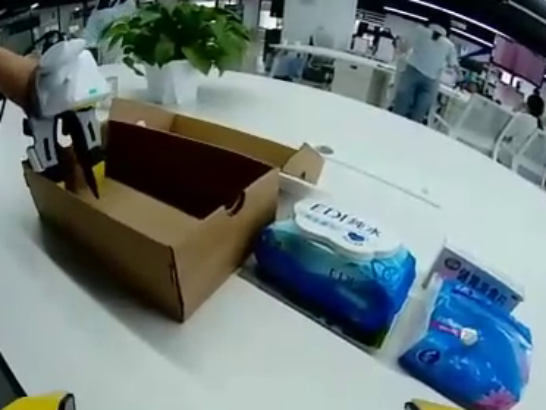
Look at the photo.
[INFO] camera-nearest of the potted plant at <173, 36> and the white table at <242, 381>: the white table
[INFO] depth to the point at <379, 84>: 312 centimetres
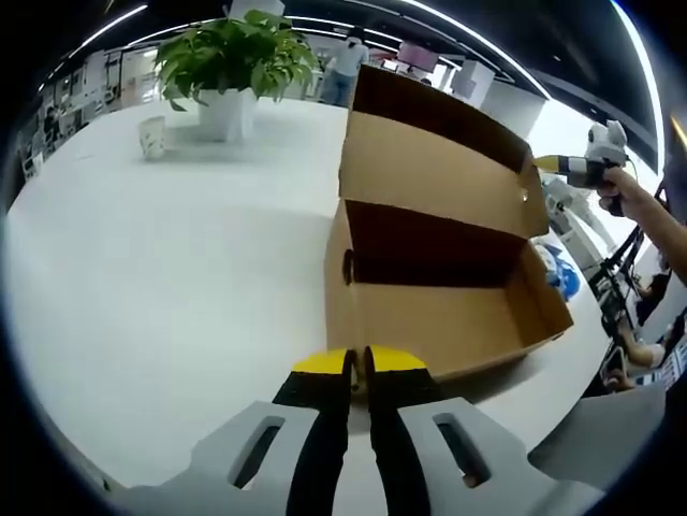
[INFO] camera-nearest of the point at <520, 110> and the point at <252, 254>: the point at <252, 254>
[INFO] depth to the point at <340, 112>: 80 centimetres
